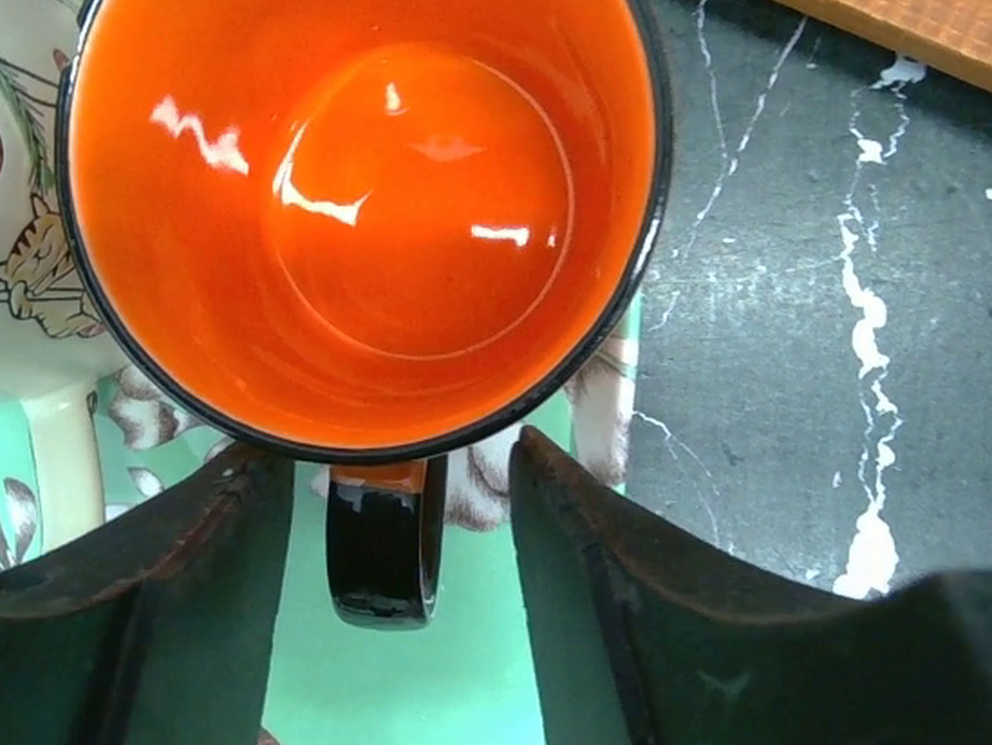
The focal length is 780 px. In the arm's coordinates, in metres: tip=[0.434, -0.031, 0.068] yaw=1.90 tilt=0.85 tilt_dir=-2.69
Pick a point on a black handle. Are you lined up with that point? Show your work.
Black handle: at (383, 554)
Going straight down, the gripper lands at: (398, 440)
Error right in the picture ≈ 0.003 m
Error up in the picture ≈ -0.014 m
Picture right, in the arm's axes = (cos(yaw), sin(yaw)) = (cos(1.90), sin(1.90)) = (-0.323, 0.946)
Picture up, in the arm's axes = (-sin(yaw), cos(yaw)) = (-0.946, -0.323)
Move = error right · picture right + error up · picture up = 0.003 · (-0.323, 0.946) + (-0.014) · (-0.946, -0.323) = (0.012, 0.007) m
Target = tip + move = (0.434, -0.031) + (0.012, 0.007) = (0.446, -0.024) m
Length of the move = √(0.012² + 0.007²) = 0.014 m
Lined up (within 0.02 m)? 0.014 < 0.02, so yes
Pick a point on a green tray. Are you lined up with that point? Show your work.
Green tray: at (436, 686)
Going straight down, the gripper lands at: (398, 440)
Error right in the picture ≈ 0.003 m
Error up in the picture ≈ -0.070 m
Picture right, in the arm's axes = (cos(yaw), sin(yaw)) = (cos(1.90), sin(1.90)) = (-0.323, 0.946)
Picture up, in the arm's axes = (-sin(yaw), cos(yaw)) = (-0.946, -0.323)
Move = error right · picture right + error up · picture up = 0.003 · (-0.323, 0.946) + (-0.070) · (-0.946, -0.323) = (0.065, 0.025) m
Target = tip + move = (0.434, -0.031) + (0.065, 0.025) = (0.499, -0.006) m
Length of the move = √(0.065² + 0.025²) = 0.070 m
Lined up (within 0.02 m)? 0.070 ≥ 0.02, so no
